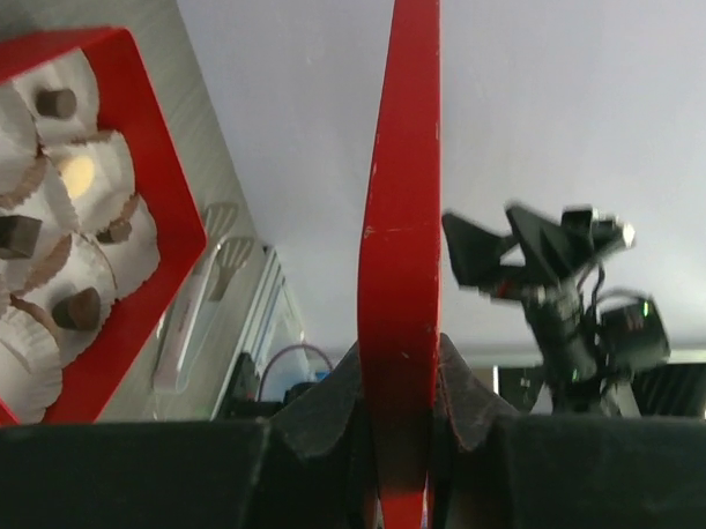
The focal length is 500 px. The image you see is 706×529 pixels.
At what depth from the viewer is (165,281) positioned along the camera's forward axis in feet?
1.515

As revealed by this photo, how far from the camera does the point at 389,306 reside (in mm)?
79

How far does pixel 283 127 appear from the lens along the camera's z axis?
2.344ft

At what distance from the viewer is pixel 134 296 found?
448 mm

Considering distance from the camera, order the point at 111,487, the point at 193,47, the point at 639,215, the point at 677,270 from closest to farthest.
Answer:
the point at 111,487
the point at 193,47
the point at 639,215
the point at 677,270

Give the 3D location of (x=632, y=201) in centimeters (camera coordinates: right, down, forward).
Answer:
(43.0, -9.7, 72.4)

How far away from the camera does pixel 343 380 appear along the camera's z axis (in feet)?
0.319

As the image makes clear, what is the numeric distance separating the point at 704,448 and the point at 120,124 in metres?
0.480

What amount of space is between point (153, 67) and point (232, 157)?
22.3cm

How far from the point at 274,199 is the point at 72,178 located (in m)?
0.420

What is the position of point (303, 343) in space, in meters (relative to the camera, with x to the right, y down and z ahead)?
(-0.096, 0.159, 1.018)

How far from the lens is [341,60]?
2.110 ft

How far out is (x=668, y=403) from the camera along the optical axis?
11.611 ft

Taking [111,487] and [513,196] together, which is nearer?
[111,487]

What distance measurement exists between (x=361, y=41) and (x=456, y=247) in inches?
12.20

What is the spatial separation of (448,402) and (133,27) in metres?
0.548

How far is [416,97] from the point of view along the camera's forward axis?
108 millimetres

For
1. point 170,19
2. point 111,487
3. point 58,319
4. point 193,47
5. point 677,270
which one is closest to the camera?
point 111,487

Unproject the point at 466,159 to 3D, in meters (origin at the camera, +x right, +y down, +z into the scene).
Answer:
(0.166, -0.152, 0.715)

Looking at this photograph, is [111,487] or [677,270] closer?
[111,487]

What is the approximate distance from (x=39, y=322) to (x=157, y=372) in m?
0.182

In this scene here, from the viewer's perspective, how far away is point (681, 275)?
2.650 ft
